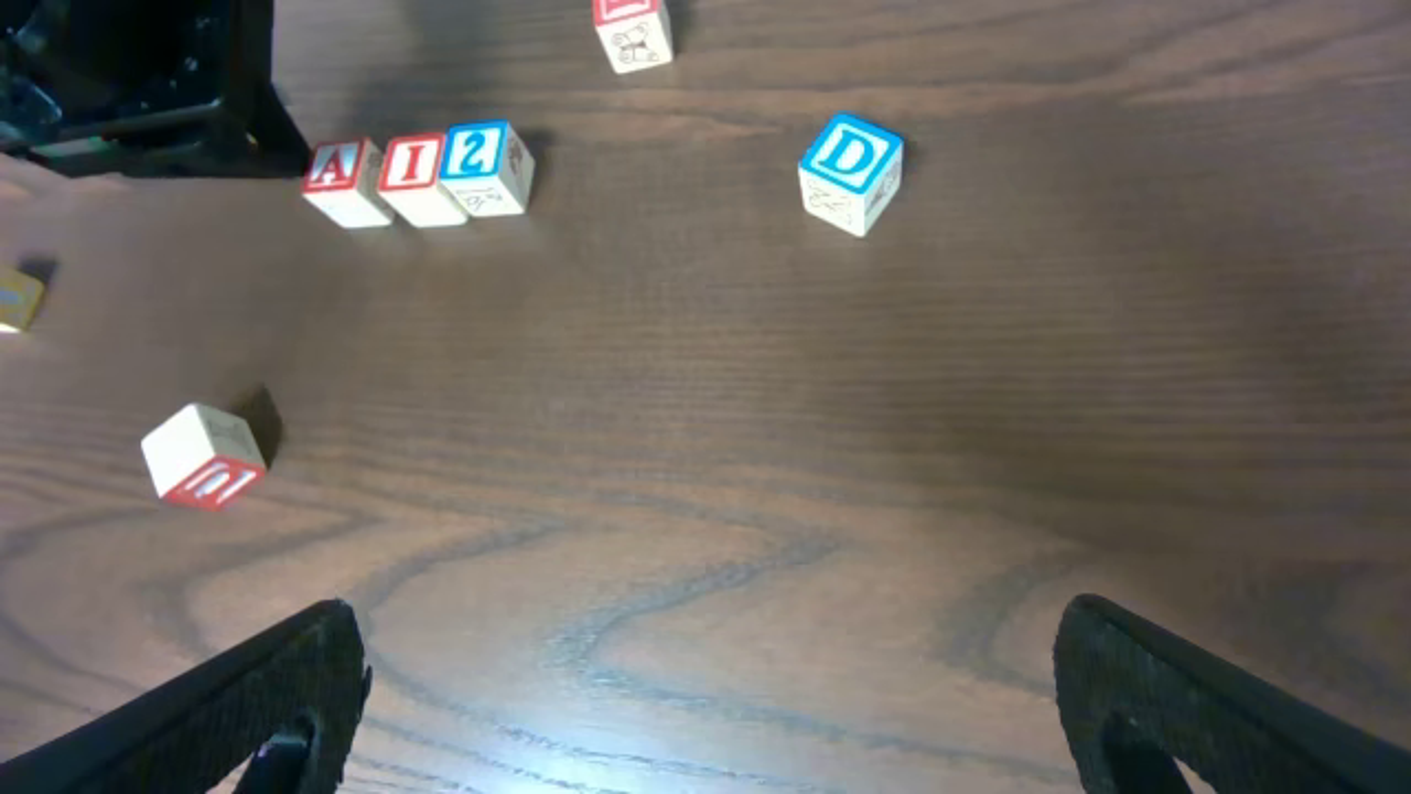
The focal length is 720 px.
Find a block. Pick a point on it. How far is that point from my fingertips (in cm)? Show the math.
Where the fingertips would meet: pixel (697, 656), depth: about 9.5 cm
Block: pixel (849, 166), depth: about 27.1 cm
Forward = object depth - fingertip depth = 27.1 - 9.5 = 17.6 cm
Right of the fingertips: about 5.7 cm
Down from the fingertips: about -12.1 cm
Distance = sqrt(forward^2 + right^2 + down^2) = sqrt(17.6^2 + 5.7^2 + (-12.1)^2) = 22.1 cm
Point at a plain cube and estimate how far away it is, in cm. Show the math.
Position in the image: (633, 47)
Edges: (600, 36), (671, 36)
Apparent span = 671 - 600 = 71 px
Real span: about 3.3 cm
Distance from the camera = focal length * real span / apparent span = 720 * 3.3 / 71 = 33.5 cm
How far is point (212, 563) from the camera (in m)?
0.31
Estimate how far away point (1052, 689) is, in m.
0.23
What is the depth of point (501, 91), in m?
0.36
